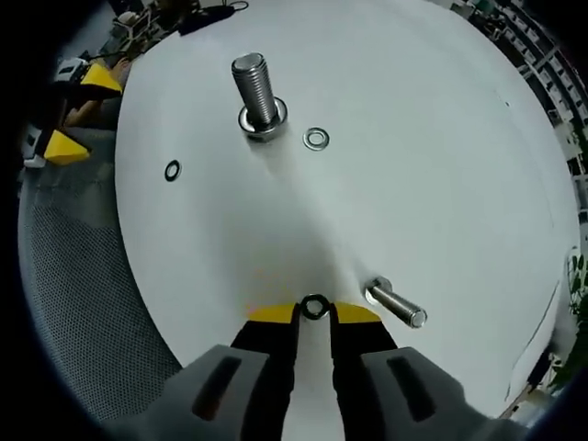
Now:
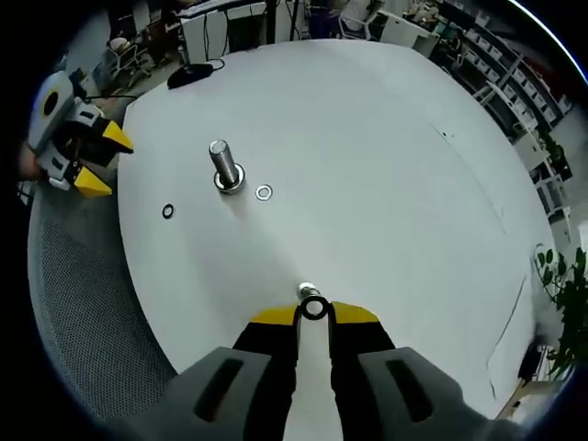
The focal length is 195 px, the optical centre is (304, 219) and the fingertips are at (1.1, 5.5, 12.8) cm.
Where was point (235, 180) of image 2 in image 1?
[272, 119]
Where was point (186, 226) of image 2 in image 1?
[196, 187]
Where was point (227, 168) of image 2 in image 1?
[260, 98]
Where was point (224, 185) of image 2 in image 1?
[255, 126]
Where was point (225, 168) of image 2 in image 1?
[257, 98]
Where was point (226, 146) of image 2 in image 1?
[262, 61]
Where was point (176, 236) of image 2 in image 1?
[181, 202]
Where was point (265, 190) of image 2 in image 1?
[317, 135]
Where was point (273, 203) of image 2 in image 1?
[329, 154]
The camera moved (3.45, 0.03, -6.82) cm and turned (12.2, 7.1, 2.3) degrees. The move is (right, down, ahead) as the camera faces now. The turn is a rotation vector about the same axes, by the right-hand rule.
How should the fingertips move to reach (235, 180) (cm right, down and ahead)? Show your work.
Match in image 1: (272, 119)
Lens distortion: too large to triangulate
Depth ≈ 19.9 cm
Right of the camera ≈ -7.5 cm
Down from the camera ≈ -4.3 cm
From the fingertips = (right, down, depth) - fingertips = (-7.5, -4.3, 19.9) - (1.1, 5.5, 12.8) = (-8.6, -9.8, 7.1) cm
Between the fingers? no
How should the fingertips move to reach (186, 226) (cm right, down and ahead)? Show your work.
Match in image 1: (196, 187)
Lens distortion: too large to triangulate
Depth ≈ 19.5 cm
Right of the camera ≈ -13.6 cm
Down from the camera ≈ 0.8 cm
From the fingertips = (right, down, depth) - fingertips = (-13.6, 0.8, 19.5) - (1.1, 5.5, 12.8) = (-14.7, -4.7, 6.7) cm
Between the fingers? no
